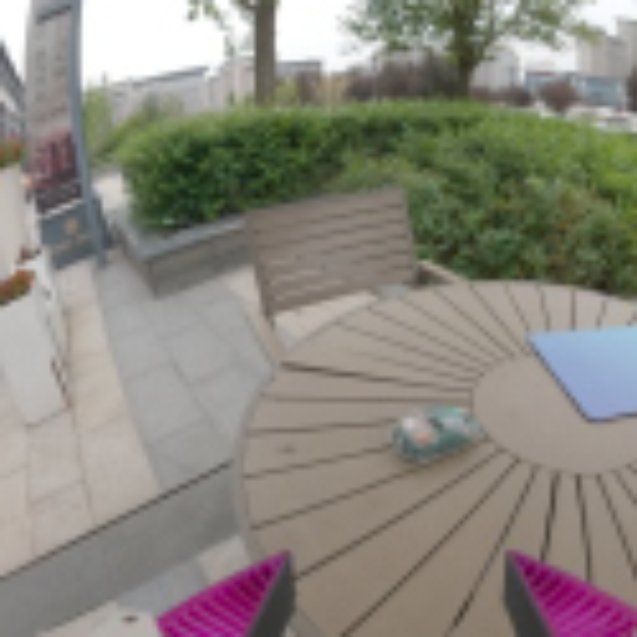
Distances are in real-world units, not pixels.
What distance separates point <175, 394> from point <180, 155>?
1.95 m.

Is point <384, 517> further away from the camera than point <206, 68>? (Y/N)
N.

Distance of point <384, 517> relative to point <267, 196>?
3.53 m.

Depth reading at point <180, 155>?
3.12 m.

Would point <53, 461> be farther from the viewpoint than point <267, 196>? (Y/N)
N.

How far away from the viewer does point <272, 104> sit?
4.58 m.

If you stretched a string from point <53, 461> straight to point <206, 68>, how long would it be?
4.89 m.

